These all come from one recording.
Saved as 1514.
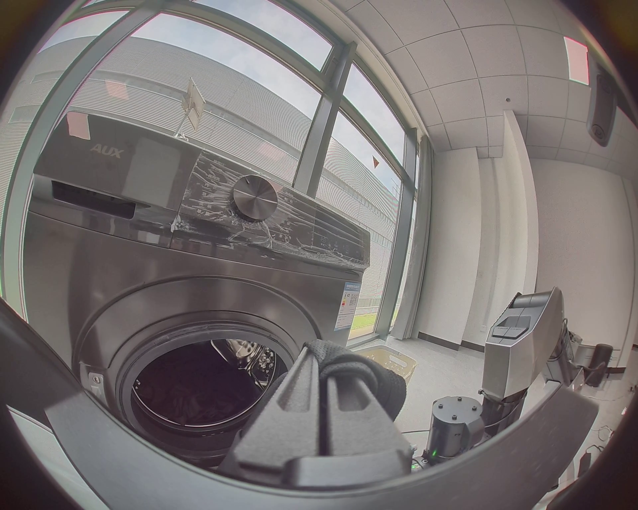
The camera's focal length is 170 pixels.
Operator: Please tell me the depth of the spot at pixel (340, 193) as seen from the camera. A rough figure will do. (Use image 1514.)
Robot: 121 centimetres
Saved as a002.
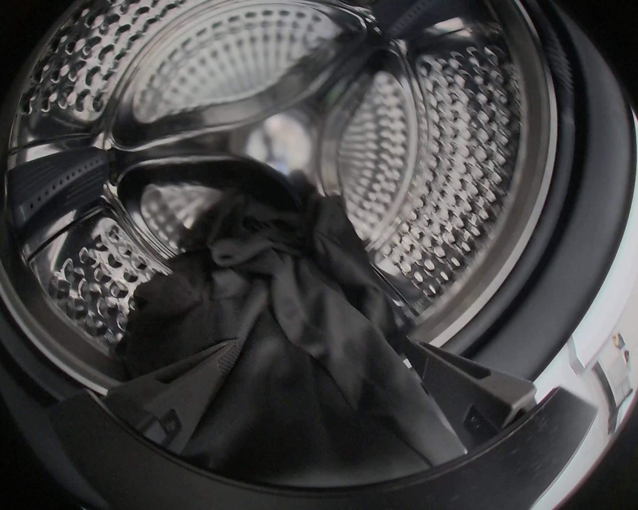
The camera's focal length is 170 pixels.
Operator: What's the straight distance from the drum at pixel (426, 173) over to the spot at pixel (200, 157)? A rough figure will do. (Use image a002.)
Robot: 33 centimetres
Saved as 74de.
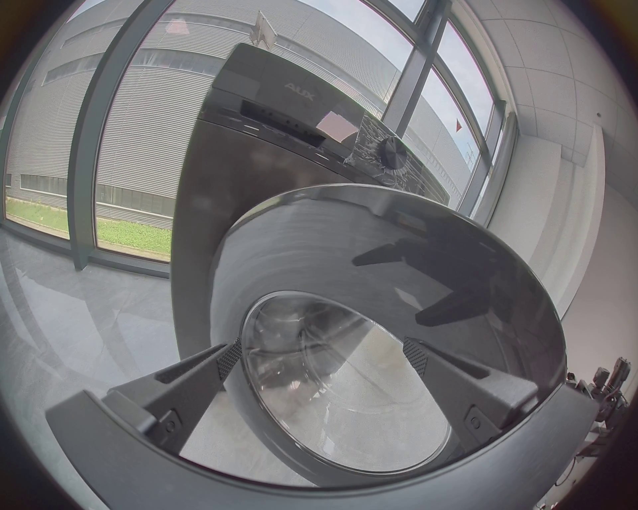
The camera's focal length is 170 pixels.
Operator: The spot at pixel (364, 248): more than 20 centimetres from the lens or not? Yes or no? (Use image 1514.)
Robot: yes
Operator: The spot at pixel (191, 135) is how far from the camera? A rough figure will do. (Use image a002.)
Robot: 15 centimetres
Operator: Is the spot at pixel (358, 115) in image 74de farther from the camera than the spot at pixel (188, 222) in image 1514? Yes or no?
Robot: yes
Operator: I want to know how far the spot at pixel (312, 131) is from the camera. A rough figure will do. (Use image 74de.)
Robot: 20 centimetres
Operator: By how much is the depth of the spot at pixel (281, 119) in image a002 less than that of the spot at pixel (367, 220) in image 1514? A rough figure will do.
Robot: 134 centimetres
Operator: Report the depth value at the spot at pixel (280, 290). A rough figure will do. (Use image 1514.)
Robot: 25 centimetres
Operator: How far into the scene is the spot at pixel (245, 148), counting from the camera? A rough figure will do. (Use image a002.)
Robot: 17 centimetres
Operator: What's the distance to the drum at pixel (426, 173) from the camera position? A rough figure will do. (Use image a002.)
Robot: 25 centimetres
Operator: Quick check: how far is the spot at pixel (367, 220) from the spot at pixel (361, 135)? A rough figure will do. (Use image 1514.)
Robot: 80 centimetres
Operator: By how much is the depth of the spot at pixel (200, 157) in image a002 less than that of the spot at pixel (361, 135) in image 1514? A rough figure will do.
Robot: 121 centimetres
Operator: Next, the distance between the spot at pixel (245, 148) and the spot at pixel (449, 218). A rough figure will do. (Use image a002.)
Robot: 29 centimetres
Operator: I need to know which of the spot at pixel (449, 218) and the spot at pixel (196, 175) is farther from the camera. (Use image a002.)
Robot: the spot at pixel (449, 218)
